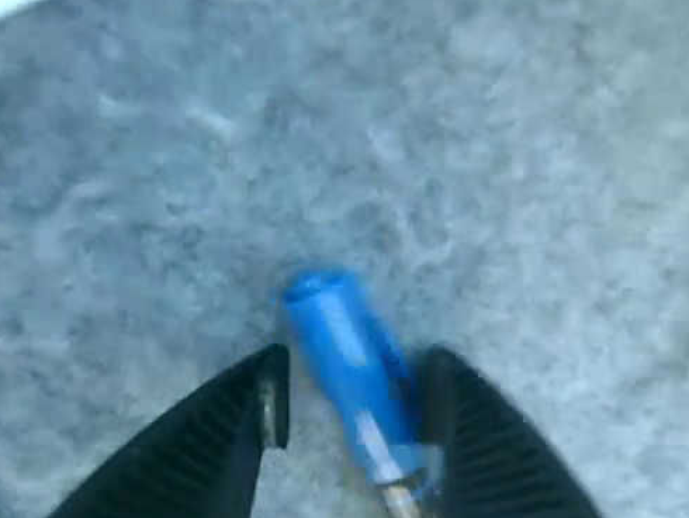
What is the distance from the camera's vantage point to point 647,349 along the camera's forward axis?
0.126 m

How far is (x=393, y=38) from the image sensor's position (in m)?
0.107

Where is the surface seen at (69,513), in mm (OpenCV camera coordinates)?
(-35, 33, 82)

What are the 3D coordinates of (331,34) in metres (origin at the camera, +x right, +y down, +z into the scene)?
(-0.002, -0.038, 0.106)

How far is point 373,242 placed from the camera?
11.6 cm

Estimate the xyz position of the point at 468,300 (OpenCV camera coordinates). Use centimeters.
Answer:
(2.4, 0.8, 12.1)

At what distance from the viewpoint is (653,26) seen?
0.359 feet

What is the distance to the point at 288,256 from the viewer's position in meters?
0.116

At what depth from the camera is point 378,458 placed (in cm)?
11.6

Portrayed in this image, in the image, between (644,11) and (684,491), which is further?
(684,491)

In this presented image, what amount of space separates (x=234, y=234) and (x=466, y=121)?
4.6 centimetres

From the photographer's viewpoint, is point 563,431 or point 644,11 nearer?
point 644,11

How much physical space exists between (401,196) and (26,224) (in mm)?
66

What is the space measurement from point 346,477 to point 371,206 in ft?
0.183

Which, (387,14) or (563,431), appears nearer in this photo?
(387,14)

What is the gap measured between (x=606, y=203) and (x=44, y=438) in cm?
11.5

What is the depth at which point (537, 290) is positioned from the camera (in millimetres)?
121

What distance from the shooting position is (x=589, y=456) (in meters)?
0.132

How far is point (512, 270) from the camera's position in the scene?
12.0cm

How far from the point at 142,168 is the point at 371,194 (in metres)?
0.040
